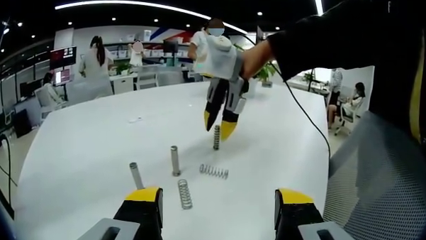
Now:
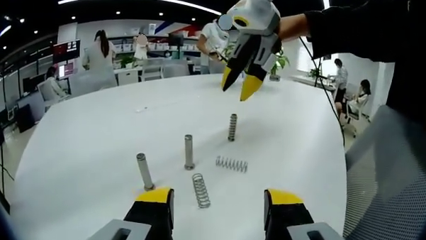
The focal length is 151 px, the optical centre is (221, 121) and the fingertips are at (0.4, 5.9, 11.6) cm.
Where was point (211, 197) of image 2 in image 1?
[193, 200]
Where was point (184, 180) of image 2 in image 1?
[171, 184]
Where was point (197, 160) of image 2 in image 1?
[183, 168]
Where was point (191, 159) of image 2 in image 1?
[177, 167]
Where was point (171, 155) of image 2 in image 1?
[161, 159]
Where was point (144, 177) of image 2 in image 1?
[137, 183]
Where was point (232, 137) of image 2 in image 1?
[216, 146]
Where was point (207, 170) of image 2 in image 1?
[191, 177]
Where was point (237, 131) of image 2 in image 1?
[221, 140]
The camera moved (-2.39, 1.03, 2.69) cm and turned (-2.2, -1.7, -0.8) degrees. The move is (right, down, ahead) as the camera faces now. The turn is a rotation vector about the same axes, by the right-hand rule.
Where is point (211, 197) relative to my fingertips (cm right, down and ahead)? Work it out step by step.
Match in image 1: (193, 200)
Lens distortion: too large to triangulate
Depth ≈ 18.3 cm
Right of the camera ≈ -1.4 cm
Down from the camera ≈ 10.1 cm
Offset = (right, down, depth) − fingertips = (-1.4, 10.1, 18.3) − (0.4, 5.9, 11.6) = (-1.8, 4.2, 6.7) cm
Between the fingers? no
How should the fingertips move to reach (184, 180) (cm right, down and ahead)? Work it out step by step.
Match in image 1: (171, 184)
Lens distortion: too large to triangulate
Depth ≈ 20.7 cm
Right of the camera ≈ -5.5 cm
Down from the camera ≈ 8.7 cm
Offset = (right, down, depth) − fingertips = (-5.5, 8.7, 20.7) − (0.4, 5.9, 11.6) = (-5.9, 2.8, 9.1) cm
Between the fingers? no
